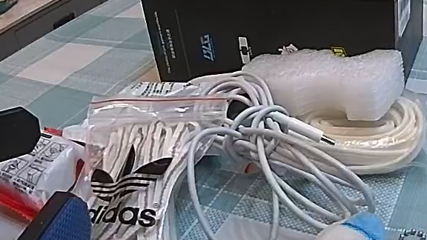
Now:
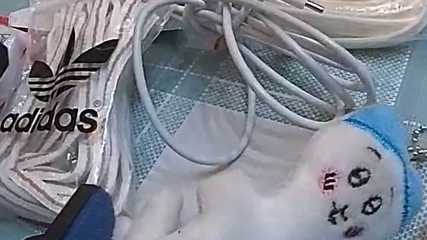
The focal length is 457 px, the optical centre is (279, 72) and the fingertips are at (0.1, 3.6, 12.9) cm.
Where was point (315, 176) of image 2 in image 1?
out of view
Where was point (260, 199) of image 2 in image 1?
out of view
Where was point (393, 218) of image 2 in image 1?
out of view
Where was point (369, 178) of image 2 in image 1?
out of view
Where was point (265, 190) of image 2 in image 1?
out of view
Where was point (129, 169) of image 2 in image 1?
out of view
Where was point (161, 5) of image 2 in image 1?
[205, 134]
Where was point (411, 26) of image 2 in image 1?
[404, 156]
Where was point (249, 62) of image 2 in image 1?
[277, 181]
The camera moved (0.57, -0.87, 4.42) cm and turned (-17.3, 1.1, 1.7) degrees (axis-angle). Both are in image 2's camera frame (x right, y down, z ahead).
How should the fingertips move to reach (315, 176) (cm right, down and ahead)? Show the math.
Match in image 1: out of view, so can't triangulate
Depth by eye: about 11.5 cm
Right of the camera = (x - centre x) * depth / focal length = (315 - 279) * 11.5 / 457 = 0.9 cm
Down from the camera = (y - centre y) * depth / focal length = (176 - 72) * 11.5 / 457 = 2.6 cm
Offset = (right, down, depth) - fingertips = (0.9, 2.6, 11.5) - (0.1, 3.6, 12.9) = (0.8, -1.0, -1.4) cm
Would the fingertips close on that exact spot? maybe
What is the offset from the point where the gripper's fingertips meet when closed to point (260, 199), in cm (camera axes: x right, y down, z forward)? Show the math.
Match in image 1: out of view, so can't triangulate
Depth by eye: about 11.1 cm
Right of the camera = (x - centre x) * depth / focal length = (260 - 279) * 11.1 / 457 = -0.5 cm
Down from the camera = (y - centre y) * depth / focal length = (199 - 72) * 11.1 / 457 = 3.1 cm
Offset = (right, down, depth) - fingertips = (-0.5, 3.1, 11.1) - (0.1, 3.6, 12.9) = (-0.6, -0.5, -1.8) cm
Would the fingertips close on that exact spot? yes
